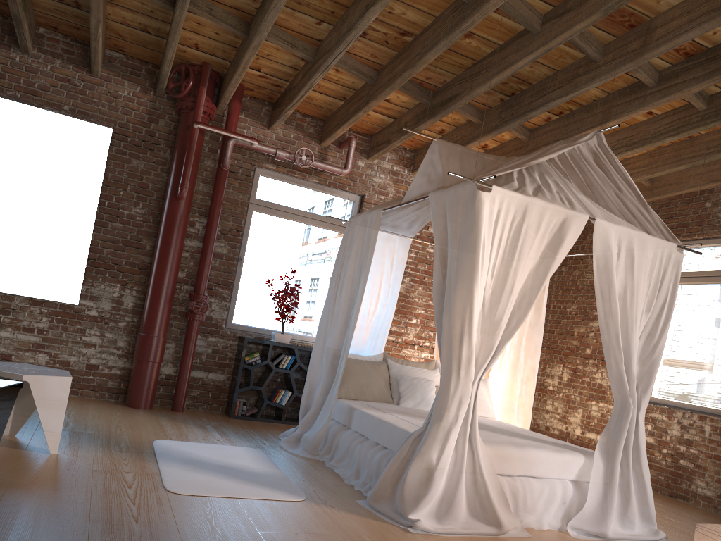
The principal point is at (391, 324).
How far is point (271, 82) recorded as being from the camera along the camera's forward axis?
6.19 m

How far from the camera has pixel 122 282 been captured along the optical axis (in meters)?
6.17

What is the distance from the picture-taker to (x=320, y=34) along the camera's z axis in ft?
16.9

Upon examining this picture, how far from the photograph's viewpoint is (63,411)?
12.7 feet

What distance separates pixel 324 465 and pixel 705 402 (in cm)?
389

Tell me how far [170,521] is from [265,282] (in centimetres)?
412

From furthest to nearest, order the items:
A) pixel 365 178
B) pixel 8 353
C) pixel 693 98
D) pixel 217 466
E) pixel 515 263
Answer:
pixel 365 178 → pixel 8 353 → pixel 693 98 → pixel 217 466 → pixel 515 263

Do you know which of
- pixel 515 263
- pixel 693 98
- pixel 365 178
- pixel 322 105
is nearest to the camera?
pixel 515 263

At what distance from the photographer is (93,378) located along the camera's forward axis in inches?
240

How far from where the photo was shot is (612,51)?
4587 mm

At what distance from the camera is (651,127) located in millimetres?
5696

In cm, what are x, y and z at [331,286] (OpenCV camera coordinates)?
(-55, -35, 568)

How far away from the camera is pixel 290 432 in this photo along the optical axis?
5.65 meters

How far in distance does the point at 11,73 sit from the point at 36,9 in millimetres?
644

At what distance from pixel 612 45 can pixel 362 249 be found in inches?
97.2

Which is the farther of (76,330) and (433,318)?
(433,318)

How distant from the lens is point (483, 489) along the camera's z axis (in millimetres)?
3782

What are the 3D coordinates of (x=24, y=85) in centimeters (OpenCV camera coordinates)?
(-341, -221, 575)

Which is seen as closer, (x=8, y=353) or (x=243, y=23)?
(x=243, y=23)

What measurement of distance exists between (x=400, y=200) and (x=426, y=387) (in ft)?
5.58

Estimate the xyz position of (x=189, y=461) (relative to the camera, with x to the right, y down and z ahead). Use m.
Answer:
(-1.38, 0.93, 4.24)

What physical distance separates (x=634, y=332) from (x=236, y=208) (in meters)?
4.25

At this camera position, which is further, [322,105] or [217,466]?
[322,105]
